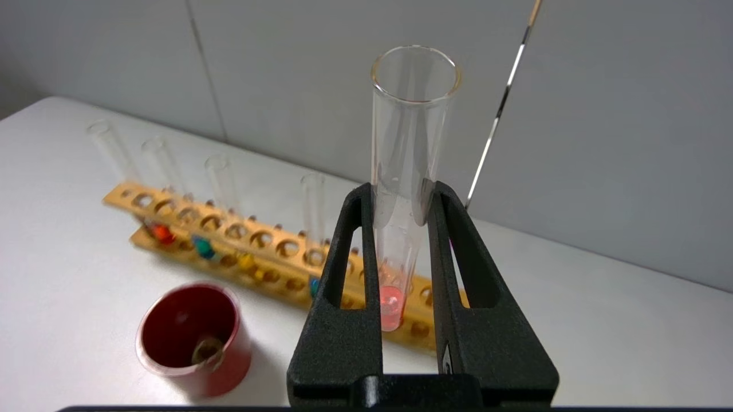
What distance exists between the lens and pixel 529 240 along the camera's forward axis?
512 mm

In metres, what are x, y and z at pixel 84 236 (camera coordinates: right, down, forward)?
(-0.367, 0.034, 0.476)

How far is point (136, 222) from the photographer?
1.626 feet

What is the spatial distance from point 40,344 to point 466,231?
18.52 inches

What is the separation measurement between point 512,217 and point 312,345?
472mm

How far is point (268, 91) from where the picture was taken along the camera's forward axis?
0.52 m

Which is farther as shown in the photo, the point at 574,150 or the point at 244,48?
the point at 244,48

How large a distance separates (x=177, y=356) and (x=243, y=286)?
0.340ft

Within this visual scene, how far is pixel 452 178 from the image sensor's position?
502mm

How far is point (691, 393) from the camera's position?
15.15 inches

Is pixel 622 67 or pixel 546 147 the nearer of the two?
pixel 622 67

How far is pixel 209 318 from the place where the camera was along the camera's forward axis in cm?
36.5

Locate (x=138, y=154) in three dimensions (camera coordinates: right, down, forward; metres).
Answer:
(-0.369, -0.090, 0.593)

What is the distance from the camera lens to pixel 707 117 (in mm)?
343

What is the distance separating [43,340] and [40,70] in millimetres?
547

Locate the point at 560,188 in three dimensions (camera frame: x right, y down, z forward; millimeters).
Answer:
(233, -27, 451)

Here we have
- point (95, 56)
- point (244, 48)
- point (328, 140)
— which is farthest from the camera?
point (95, 56)

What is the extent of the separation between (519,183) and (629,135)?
126 millimetres

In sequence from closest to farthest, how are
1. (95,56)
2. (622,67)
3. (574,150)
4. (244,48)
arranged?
(622,67) < (574,150) < (244,48) < (95,56)

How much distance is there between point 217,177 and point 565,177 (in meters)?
0.38

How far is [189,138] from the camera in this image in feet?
2.06

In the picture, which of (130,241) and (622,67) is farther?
(130,241)

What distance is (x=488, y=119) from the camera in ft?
1.39
